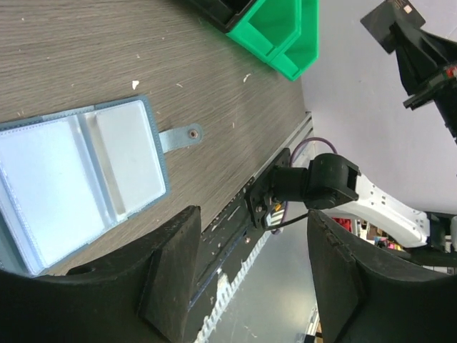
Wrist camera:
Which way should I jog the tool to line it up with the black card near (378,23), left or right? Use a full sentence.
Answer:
In the photo, the black card near (378,23) is found to the right of the gripper.
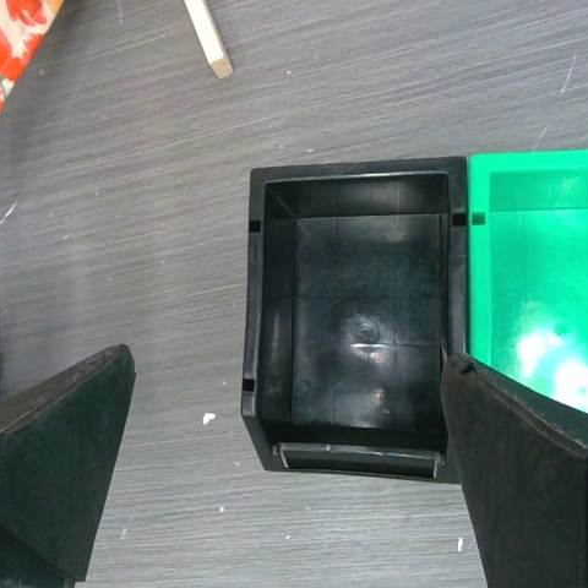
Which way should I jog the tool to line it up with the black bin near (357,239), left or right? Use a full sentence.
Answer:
In the photo, the black bin near (357,239) is found to the right of the gripper.
